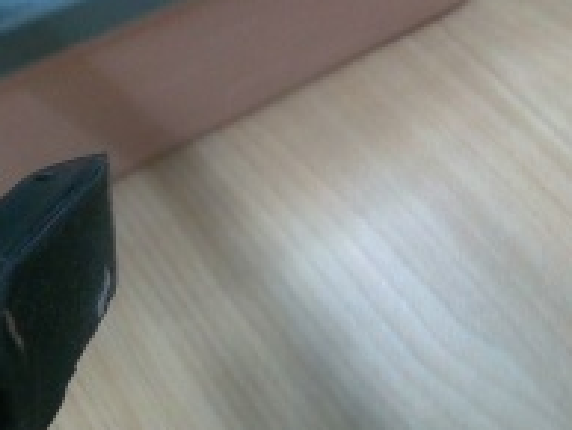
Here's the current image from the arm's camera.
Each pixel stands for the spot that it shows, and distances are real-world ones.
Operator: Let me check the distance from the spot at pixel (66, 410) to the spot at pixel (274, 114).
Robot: ~0.133 meters
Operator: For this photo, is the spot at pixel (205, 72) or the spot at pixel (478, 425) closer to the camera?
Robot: the spot at pixel (478, 425)
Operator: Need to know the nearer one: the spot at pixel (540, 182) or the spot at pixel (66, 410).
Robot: the spot at pixel (66, 410)
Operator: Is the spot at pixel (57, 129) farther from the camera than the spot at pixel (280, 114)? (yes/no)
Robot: no
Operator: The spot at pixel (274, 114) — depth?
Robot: ~0.263 meters
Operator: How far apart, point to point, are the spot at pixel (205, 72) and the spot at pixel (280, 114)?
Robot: ~0.044 meters
